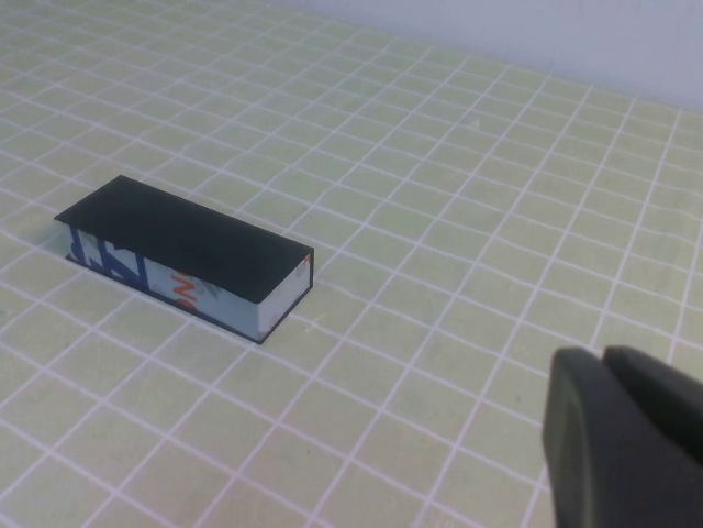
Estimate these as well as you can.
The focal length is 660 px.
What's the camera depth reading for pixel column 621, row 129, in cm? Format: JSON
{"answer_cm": 67.5}
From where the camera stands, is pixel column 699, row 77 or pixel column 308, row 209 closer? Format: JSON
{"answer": "pixel column 308, row 209"}
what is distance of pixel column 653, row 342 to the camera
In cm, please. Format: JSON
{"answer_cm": 45.3}
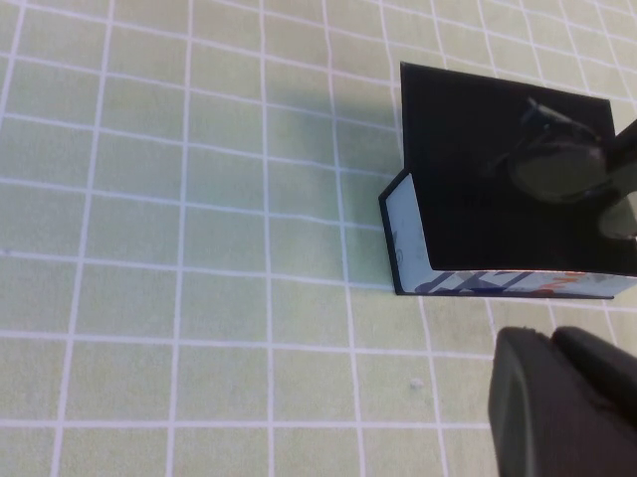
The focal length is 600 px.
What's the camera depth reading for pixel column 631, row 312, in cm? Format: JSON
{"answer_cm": 40.3}
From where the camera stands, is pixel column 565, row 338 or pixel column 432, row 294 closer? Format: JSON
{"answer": "pixel column 565, row 338"}
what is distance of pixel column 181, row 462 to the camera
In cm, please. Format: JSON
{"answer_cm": 27.4}
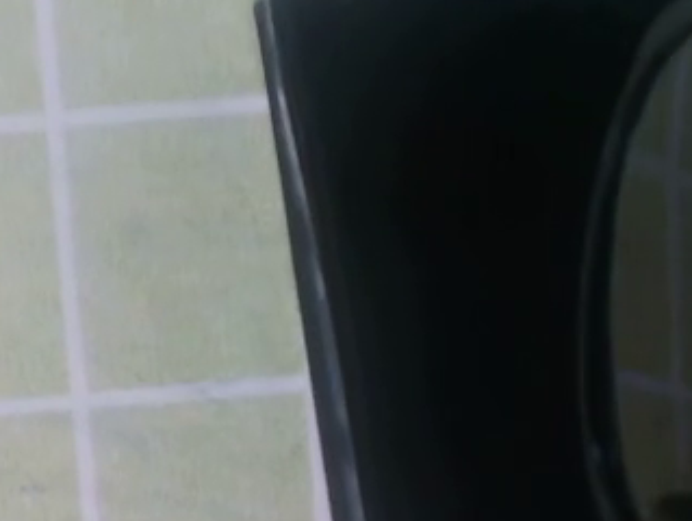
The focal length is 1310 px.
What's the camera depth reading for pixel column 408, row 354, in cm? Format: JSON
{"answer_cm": 19.7}
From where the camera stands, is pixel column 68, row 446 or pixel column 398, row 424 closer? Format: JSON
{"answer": "pixel column 398, row 424"}
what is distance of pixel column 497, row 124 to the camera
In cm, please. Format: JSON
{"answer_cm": 19.9}
